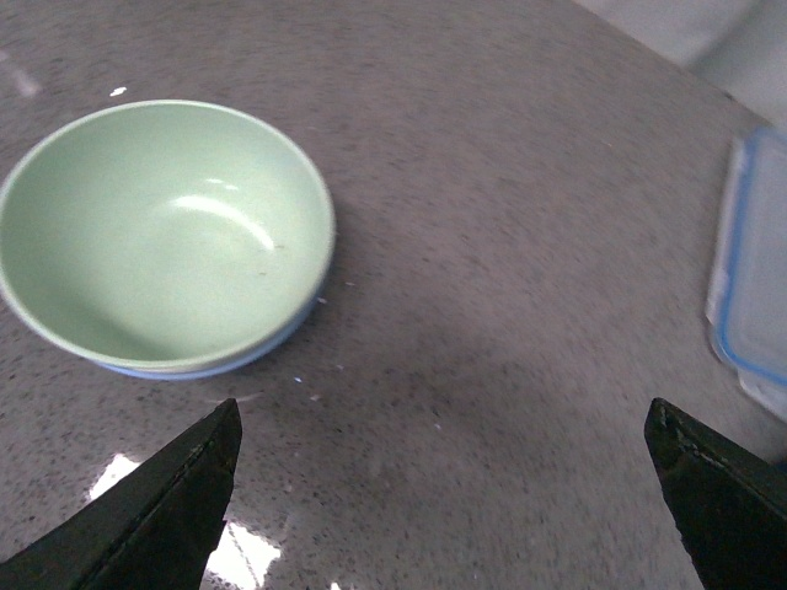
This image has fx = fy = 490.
Is the green bowl at (x=161, y=234) on the gripper's right or left side? Answer: left
how far do I still have to push forward to be even with the green bowl at (x=161, y=234)
Roughly is fine. Answer: roughly 17 centimetres
What lateral offset do the fingertips have to make up to be aligned with the blue bowl at (x=240, y=360)? Roughly is fine. Answer: 7 centimetres to the left
How far forward must the end effector still travel before its fingertips draw even with the blue bowl at (x=240, y=360)? Roughly is fine. Answer: roughly 9 centimetres
